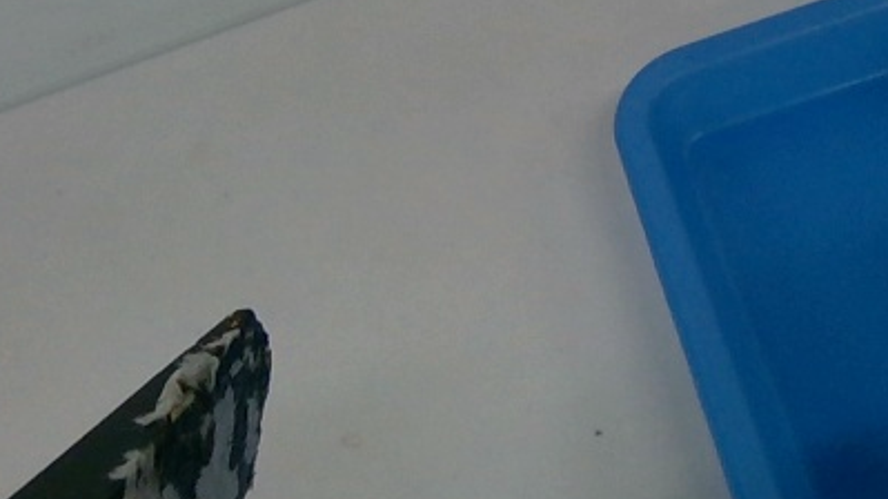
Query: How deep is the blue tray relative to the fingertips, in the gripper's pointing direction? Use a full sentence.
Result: Measured along the approach axis, the fingertips are short of the blue tray by 19.6cm.
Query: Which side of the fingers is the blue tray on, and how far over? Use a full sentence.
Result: The arm's lateral step to align the jaws with the blue tray is 9.8cm right.
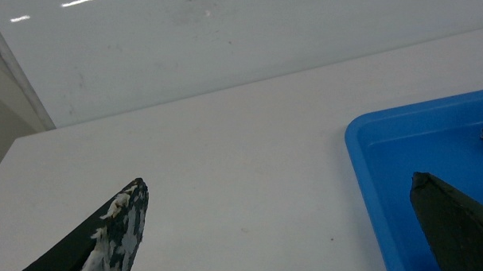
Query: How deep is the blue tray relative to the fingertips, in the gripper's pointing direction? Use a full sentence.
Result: Measured along the approach axis, the fingertips are short of the blue tray by 22.6cm.
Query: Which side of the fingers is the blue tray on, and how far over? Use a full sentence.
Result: The arm's lateral step to align the jaws with the blue tray is 19.4cm right.
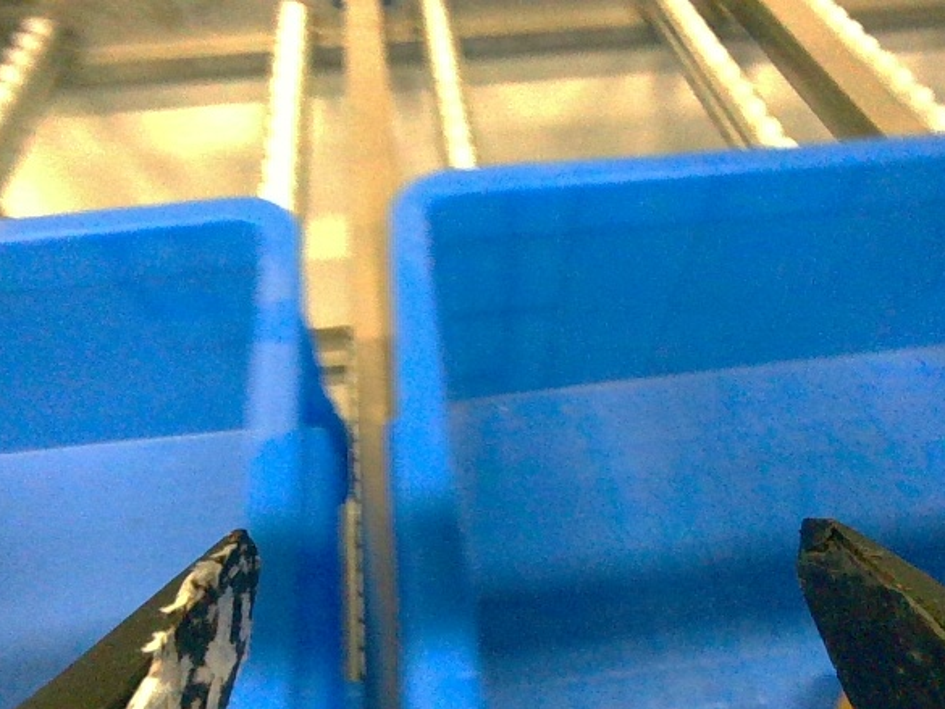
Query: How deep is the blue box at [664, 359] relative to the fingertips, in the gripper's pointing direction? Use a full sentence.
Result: Measured along the approach axis, the fingertips are short of the blue box at [664, 359] by 27.9cm.
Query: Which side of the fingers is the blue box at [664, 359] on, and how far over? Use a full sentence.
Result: The arm's lateral step to align the jaws with the blue box at [664, 359] is 10.9cm right.
